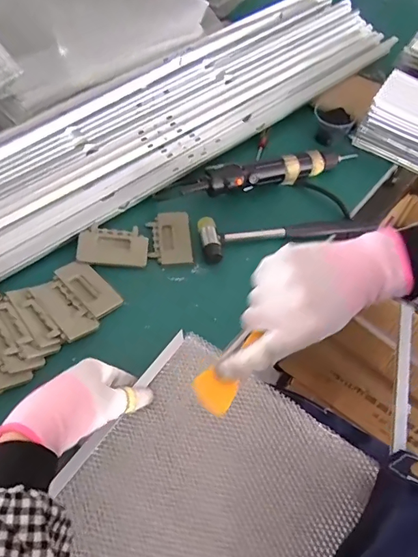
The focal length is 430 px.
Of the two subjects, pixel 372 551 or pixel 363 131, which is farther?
pixel 363 131

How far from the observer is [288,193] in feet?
2.143

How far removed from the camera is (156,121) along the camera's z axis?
24.81 inches

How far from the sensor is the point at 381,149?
674mm

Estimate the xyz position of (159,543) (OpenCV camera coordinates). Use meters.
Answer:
(-0.044, 0.236, 0.384)

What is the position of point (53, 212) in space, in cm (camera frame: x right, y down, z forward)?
(-20.3, -8.6, 56.1)

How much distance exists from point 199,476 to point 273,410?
95 millimetres

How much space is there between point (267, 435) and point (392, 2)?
3.194 feet

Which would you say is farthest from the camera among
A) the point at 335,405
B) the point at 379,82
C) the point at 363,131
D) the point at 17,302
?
the point at 335,405

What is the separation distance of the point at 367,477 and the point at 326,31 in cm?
63.9

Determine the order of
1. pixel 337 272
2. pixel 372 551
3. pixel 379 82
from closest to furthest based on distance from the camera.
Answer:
pixel 372 551 < pixel 337 272 < pixel 379 82

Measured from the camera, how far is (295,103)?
27.16 inches

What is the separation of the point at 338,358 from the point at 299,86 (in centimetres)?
48.8

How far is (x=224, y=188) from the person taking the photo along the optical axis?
587 mm

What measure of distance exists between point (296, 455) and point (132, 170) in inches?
16.47

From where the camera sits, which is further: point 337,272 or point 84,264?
point 84,264

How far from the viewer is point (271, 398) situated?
1.407 ft

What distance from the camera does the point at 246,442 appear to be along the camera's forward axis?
16.79 inches

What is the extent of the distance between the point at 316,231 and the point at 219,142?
201 mm

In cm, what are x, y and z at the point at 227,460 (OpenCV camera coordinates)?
(1.8, 17.8, 42.3)

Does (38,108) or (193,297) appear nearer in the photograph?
(193,297)

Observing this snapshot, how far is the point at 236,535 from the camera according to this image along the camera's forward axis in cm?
39.3

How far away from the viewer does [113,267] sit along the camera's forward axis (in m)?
0.544
